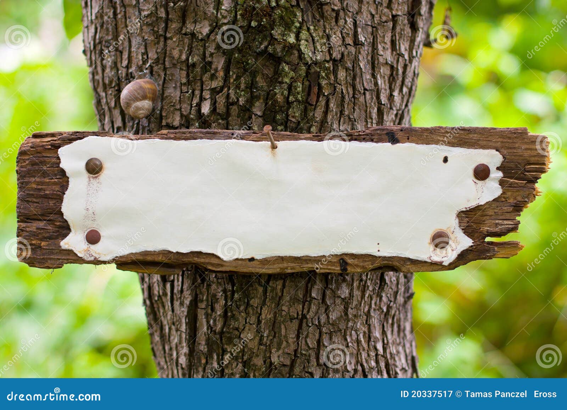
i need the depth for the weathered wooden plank 45.3 cm
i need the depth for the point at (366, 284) 53.1 cm
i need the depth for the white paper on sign 44.0 cm
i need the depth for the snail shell 48.2 cm
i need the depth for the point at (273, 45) 47.6 cm
